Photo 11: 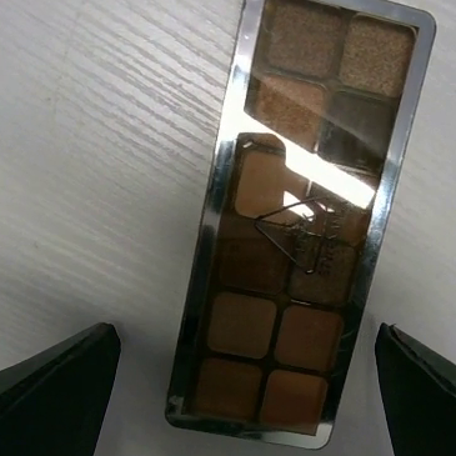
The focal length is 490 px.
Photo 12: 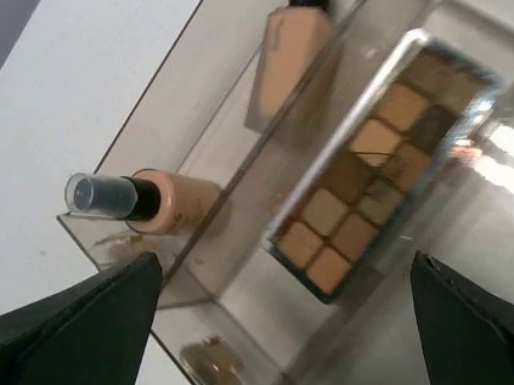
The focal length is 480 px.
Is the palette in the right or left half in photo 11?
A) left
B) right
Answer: B
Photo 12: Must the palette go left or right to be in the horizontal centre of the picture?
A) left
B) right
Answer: A
